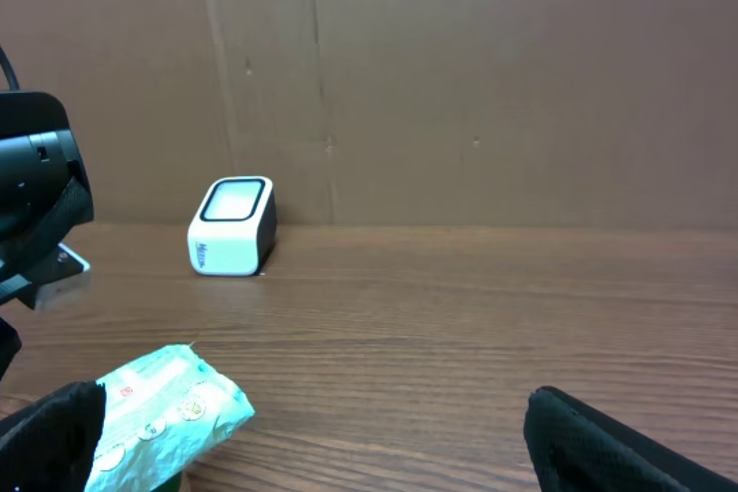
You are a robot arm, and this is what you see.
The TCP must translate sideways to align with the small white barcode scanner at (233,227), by 100 mm left.
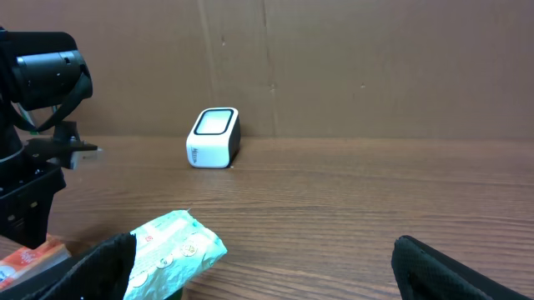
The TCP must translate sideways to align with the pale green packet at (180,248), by 68 mm left.
